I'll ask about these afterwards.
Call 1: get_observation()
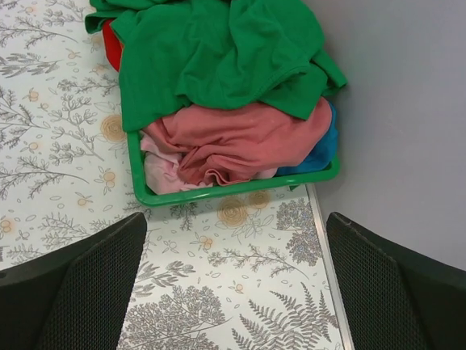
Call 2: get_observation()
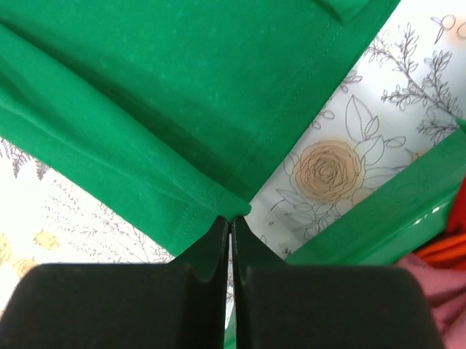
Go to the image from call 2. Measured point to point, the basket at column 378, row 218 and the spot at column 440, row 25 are 97 mm apart.
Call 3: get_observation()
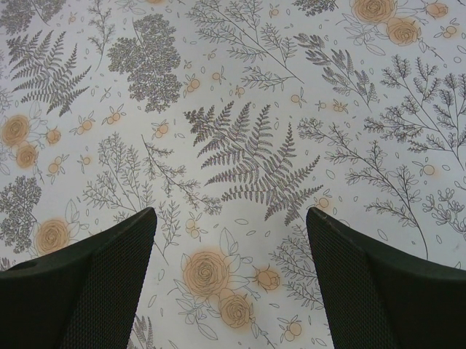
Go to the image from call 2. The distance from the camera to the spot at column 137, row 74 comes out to 161 mm.
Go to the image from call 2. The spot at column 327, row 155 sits 164 mm from the camera.
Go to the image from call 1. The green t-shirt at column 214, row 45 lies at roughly 315 mm from the camera.
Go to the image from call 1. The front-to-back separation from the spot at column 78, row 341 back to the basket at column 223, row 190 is 260 mm.
